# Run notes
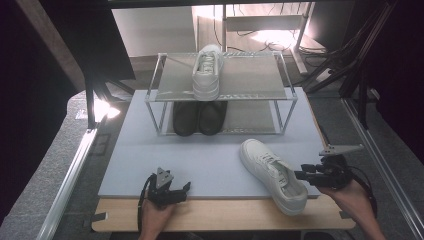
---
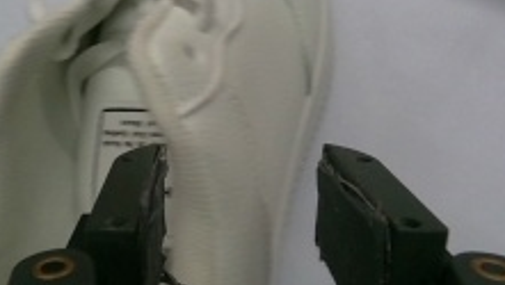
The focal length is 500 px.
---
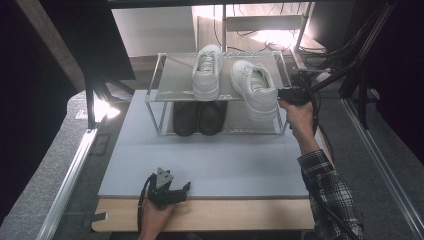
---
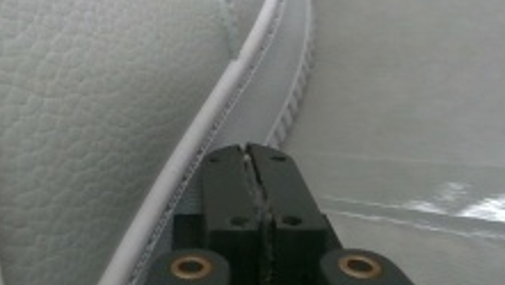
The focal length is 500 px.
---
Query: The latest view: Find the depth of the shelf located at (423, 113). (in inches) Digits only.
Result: 5.1
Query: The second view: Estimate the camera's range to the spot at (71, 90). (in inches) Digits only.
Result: 6.2
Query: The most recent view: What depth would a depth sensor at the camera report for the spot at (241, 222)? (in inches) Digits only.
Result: 3.1
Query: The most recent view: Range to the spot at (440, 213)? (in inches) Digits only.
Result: 4.4
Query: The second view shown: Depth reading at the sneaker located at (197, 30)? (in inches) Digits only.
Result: 5.6
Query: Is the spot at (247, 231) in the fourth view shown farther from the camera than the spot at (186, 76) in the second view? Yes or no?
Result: no
